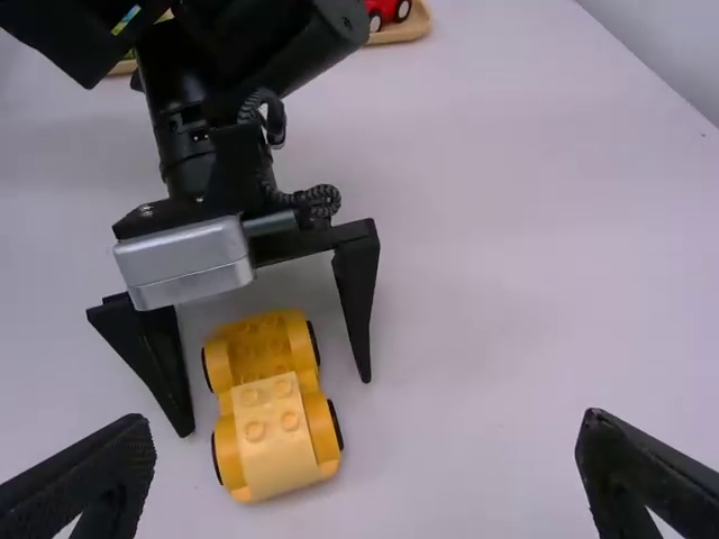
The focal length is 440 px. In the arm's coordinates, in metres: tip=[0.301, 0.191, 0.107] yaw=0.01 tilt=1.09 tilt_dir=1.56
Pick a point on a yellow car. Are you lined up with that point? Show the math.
Yellow car: at (270, 409)
Going straight down, the gripper lands at: (354, 526)
Gap right in the image ≈ -0.040 m
Gap up in the image ≈ 0.042 m
Image right, in the arm's axes = (cos(yaw), sin(yaw)) = (cos(0.01), sin(0.01)) = (1.000, 0.010)
Image up, in the arm's axes = (-sin(yaw), cos(yaw)) = (-0.010, 1.000)
Move = gap right * image right + gap up * image up = -0.040 * (1.000, 0.010) + 0.042 * (-0.010, 1.000) = (-0.040, 0.042) m
Goal = tip + move = (0.301, 0.191) + (-0.040, 0.042) = (0.261, 0.233) m
Distance to move = sqrt((-0.040)^2 + 0.042^2) = 0.058 m
Lined up (within 0.02 m)? 0.058 >= 0.02, so no
